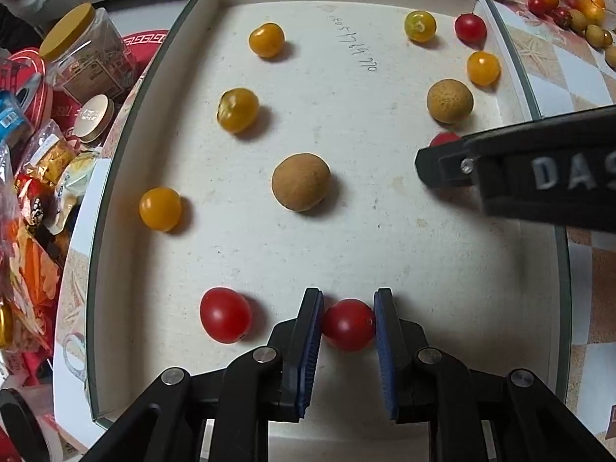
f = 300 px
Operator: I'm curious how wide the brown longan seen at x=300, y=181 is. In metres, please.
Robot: It measures about 0.026 metres.
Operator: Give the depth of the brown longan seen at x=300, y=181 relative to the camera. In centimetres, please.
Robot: The brown longan seen at x=300, y=181 sits about 12.2 centimetres away.
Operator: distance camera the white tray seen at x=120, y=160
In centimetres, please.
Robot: Looks like 11.2 centimetres.
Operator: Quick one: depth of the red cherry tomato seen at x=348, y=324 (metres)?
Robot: 0.109 metres from the camera.
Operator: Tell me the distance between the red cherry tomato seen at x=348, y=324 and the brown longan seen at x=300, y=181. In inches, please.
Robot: My estimate is 2.3 inches.
